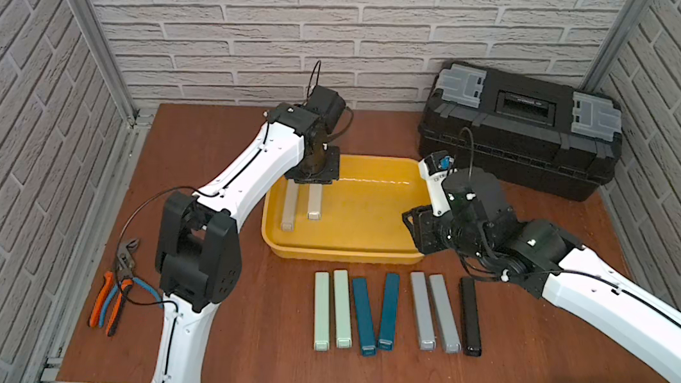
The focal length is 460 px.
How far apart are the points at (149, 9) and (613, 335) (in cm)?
103.5
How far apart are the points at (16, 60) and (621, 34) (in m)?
1.228
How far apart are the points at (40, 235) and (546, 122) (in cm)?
103.7
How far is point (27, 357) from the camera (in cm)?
86.5
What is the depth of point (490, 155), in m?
1.012
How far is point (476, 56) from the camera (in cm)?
114.2
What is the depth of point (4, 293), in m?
0.793
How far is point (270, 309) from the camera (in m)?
0.901
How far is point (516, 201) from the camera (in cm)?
107.8
